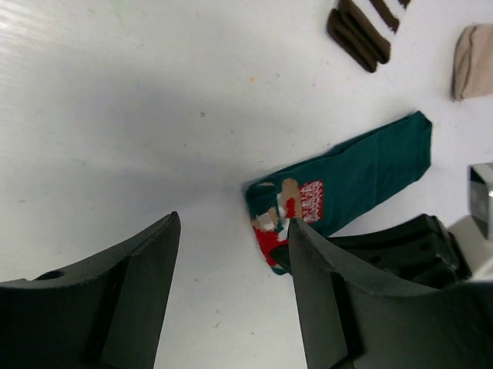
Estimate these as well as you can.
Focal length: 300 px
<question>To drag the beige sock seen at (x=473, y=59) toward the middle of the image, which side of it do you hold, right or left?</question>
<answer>left</answer>
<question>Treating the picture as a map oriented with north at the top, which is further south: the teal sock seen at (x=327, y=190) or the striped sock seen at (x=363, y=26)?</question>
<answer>the teal sock</answer>
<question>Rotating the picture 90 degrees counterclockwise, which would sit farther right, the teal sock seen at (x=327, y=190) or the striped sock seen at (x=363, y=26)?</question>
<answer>the teal sock</answer>
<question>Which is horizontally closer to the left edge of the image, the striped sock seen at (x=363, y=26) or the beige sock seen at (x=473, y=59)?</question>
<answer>the striped sock</answer>
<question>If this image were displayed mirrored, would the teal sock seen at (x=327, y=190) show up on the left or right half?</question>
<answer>left</answer>
